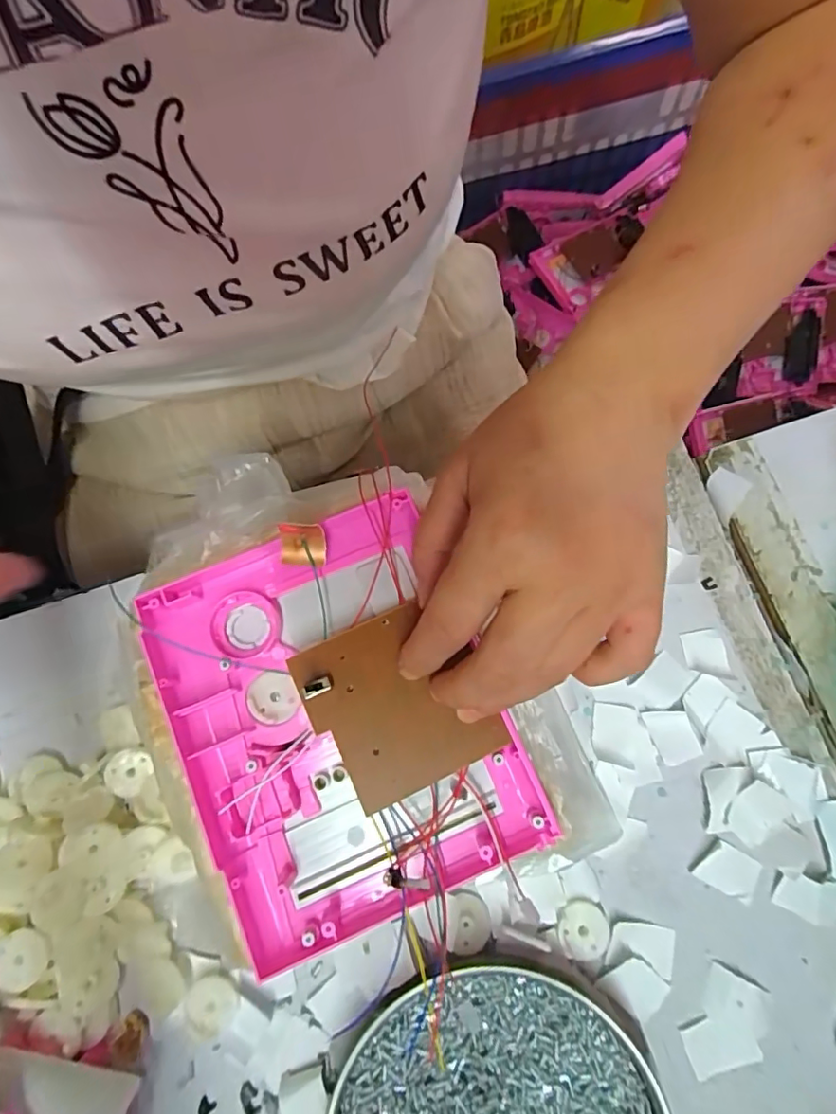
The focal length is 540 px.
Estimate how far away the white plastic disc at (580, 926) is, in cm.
24.2
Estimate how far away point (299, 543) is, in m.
0.238
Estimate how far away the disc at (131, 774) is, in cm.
26.2
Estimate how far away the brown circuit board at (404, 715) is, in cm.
23.0
